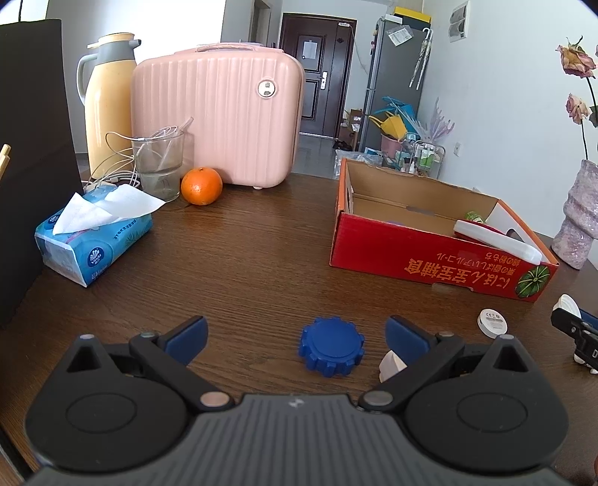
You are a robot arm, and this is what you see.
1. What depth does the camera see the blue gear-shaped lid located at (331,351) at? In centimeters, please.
Approx. 20.5 centimeters.
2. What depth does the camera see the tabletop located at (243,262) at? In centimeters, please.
Approx. 31.0 centimeters.
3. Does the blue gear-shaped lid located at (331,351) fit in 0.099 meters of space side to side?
Yep.
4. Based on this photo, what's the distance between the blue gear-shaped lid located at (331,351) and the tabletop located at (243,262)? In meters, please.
Approx. 0.151 meters.
